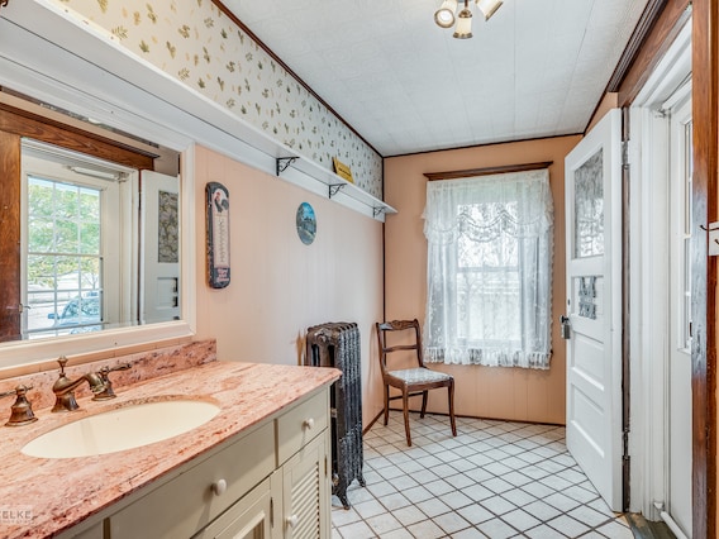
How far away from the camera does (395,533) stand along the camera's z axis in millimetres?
1952

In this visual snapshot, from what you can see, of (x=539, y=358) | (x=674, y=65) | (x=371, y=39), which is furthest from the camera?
(x=539, y=358)

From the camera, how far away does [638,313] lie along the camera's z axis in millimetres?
1997

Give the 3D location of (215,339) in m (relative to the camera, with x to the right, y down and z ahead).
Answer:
(-0.60, 0.29, 1.68)

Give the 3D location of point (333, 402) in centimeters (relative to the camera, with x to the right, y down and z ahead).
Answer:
(-14, 73, 219)

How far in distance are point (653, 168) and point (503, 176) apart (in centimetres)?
149

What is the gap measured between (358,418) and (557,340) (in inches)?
74.3

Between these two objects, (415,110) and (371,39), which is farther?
(415,110)

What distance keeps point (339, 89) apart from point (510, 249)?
193 centimetres

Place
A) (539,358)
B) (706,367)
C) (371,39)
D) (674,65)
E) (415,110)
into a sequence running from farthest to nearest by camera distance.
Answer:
(539,358) > (415,110) > (371,39) > (674,65) > (706,367)

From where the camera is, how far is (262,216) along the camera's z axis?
79.6 inches

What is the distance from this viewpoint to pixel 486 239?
3442 millimetres

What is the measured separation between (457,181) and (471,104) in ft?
3.00

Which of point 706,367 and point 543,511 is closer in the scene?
point 706,367

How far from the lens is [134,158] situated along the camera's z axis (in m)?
1.39

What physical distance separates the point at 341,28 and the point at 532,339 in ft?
8.88

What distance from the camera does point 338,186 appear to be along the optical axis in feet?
8.86

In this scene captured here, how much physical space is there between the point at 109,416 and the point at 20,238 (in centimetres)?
52

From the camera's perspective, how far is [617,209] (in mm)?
2099

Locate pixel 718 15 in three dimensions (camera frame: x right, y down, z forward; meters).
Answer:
(1.01, -0.71, 1.12)

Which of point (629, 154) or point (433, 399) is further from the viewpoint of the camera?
point (433, 399)

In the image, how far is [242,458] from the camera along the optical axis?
1.01 meters

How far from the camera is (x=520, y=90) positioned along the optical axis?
2509mm
